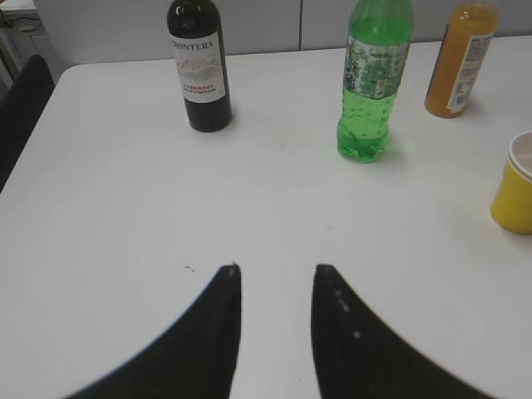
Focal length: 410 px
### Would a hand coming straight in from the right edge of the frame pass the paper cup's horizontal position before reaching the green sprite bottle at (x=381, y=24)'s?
Yes.

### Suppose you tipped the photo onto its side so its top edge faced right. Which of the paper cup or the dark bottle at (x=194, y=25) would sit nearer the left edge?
The paper cup.

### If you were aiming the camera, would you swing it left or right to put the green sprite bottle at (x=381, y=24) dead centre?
Right.

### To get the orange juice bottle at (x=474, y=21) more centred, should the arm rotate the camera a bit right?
Yes.

